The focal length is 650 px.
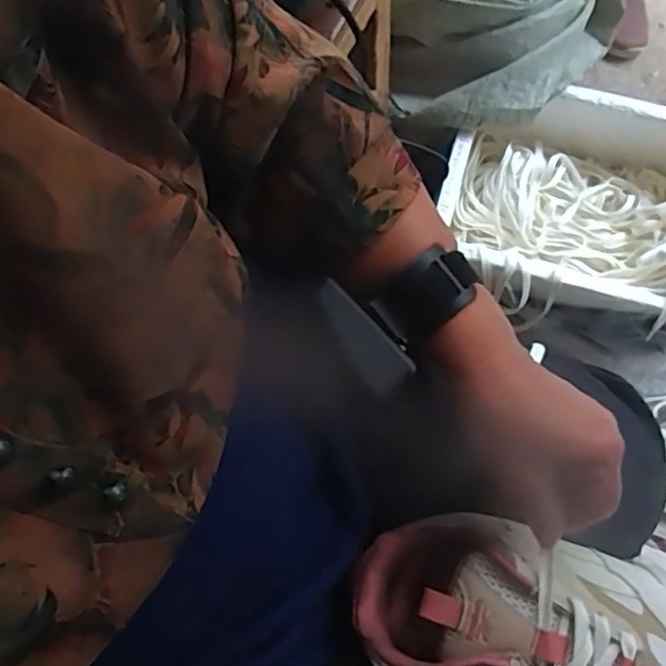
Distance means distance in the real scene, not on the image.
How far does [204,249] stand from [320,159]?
10.2 centimetres

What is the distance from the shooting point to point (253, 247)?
35.7 centimetres

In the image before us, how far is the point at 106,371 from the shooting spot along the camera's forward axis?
23.5cm

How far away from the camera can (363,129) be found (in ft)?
1.124

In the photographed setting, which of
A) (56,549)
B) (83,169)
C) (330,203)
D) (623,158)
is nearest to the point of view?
(83,169)

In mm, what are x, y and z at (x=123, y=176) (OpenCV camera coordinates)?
(-71, -53, 228)

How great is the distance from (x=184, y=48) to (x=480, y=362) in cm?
20.1

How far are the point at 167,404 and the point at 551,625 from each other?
0.256m

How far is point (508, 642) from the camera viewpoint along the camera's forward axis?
35.8cm

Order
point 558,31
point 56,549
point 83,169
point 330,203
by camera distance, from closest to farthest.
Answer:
point 83,169 → point 56,549 → point 330,203 → point 558,31

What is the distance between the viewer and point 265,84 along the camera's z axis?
1.021ft

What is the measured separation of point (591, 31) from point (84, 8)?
87.9 cm

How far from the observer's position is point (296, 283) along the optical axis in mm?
357

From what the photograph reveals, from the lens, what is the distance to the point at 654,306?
72.4 cm

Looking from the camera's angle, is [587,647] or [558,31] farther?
[558,31]

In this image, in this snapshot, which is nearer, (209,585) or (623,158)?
(209,585)

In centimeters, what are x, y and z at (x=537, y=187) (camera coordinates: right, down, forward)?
(26.0, -18.4, 80.9)

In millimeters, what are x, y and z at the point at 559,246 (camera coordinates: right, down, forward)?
(273, -105, 767)

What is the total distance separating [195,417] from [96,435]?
0.039m

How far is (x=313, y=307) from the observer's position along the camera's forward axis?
35.7 cm

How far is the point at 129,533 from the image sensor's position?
259 millimetres

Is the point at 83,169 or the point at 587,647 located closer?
the point at 83,169

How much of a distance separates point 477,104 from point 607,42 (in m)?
0.308
